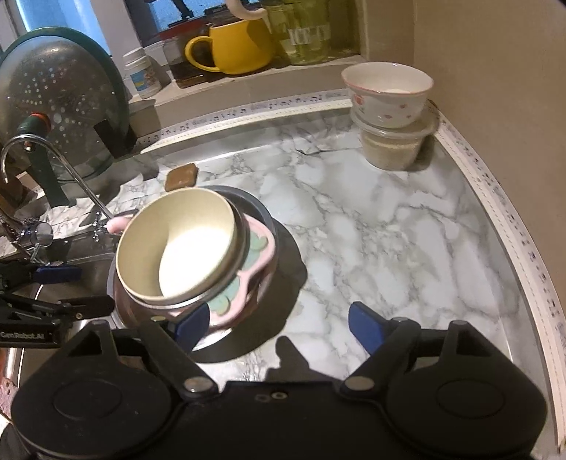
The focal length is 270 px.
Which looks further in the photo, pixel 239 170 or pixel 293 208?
pixel 239 170

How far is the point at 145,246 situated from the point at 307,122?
0.299 m

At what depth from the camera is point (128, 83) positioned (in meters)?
0.397

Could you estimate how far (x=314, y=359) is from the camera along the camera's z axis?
0.225 metres

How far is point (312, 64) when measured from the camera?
1.124 feet

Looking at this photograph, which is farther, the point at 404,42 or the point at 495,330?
the point at 404,42

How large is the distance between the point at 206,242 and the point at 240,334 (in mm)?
96

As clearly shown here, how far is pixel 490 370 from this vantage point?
49 mm

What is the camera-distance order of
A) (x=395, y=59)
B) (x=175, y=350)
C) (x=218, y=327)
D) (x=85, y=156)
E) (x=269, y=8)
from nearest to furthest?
1. (x=175, y=350)
2. (x=218, y=327)
3. (x=269, y=8)
4. (x=395, y=59)
5. (x=85, y=156)

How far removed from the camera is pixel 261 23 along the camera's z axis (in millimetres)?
298

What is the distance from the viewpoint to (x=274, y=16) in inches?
11.36

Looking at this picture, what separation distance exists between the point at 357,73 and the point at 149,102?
1.045 feet

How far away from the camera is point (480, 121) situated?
224 millimetres

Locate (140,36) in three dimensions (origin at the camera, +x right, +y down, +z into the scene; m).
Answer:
(-0.247, -0.344, 0.342)

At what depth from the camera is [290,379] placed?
217 millimetres

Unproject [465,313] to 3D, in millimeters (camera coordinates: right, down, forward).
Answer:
(182, 81, 219)

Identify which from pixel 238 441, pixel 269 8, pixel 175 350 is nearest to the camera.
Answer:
pixel 238 441

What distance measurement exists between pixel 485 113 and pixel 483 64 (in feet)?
0.179

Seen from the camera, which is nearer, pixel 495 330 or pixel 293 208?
pixel 495 330

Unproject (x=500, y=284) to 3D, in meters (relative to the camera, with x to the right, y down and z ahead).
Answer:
(0.224, 0.053, 0.212)

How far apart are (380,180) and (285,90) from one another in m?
0.190

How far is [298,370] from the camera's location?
221 millimetres

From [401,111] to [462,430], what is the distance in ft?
1.005
